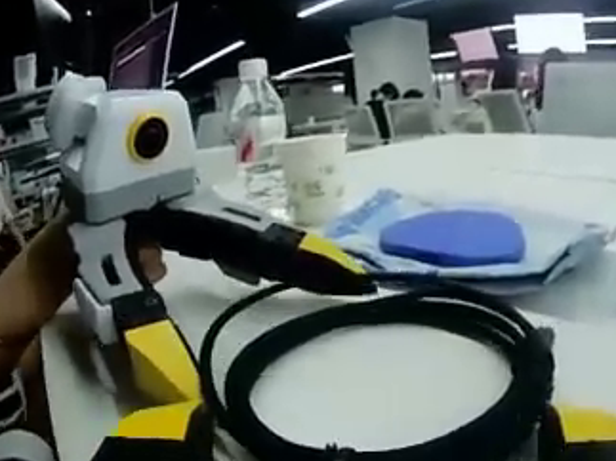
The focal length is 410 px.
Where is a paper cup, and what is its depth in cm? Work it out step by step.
Pixel: (313, 160)
Edge pixels: (287, 184), (344, 177)
Size in pixels = √((344 - 287)² + (184 - 177)²) = 57 px
Physical size ≈ 5.4 cm
Depth = focal length · physical size / size in pixels = 410 · 5.4 / 57 = 38.8 cm
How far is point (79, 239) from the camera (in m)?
0.17
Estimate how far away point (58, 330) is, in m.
0.21
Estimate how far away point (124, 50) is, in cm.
78.3
